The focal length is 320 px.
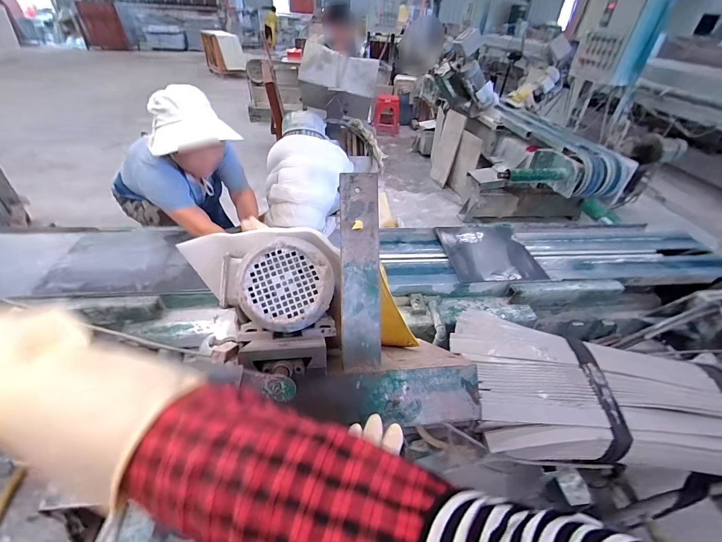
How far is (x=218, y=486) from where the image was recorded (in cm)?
19.7

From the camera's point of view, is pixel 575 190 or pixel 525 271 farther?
pixel 575 190

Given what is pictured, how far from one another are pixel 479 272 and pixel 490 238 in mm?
177

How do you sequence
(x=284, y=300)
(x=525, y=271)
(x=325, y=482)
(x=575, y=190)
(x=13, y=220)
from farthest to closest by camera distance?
1. (x=575, y=190)
2. (x=13, y=220)
3. (x=525, y=271)
4. (x=284, y=300)
5. (x=325, y=482)

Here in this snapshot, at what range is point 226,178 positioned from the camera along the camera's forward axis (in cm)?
112.3

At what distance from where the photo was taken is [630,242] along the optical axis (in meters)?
1.299

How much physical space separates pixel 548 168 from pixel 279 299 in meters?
2.605

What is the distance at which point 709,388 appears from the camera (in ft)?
2.516

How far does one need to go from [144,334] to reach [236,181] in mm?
568

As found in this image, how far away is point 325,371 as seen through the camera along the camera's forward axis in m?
0.466

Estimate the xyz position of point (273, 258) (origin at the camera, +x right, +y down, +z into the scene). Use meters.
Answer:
(-0.133, -0.020, 0.492)

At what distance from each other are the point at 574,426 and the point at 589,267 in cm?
66.5

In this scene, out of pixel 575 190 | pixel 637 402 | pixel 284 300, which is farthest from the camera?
pixel 575 190

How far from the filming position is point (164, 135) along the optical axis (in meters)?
0.911

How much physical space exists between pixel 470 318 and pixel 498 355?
0.413 feet

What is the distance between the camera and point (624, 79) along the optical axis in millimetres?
2030

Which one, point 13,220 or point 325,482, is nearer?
point 325,482

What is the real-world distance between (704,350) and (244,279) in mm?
1425

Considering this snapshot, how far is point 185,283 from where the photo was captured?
0.918 metres

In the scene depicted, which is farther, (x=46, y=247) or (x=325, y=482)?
(x=46, y=247)

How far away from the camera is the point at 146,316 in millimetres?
867

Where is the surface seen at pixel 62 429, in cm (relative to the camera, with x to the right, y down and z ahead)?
(-20.0, 10.6, 21.5)

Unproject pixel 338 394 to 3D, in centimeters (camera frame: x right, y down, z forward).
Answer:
(-3.2, 17.8, 46.4)
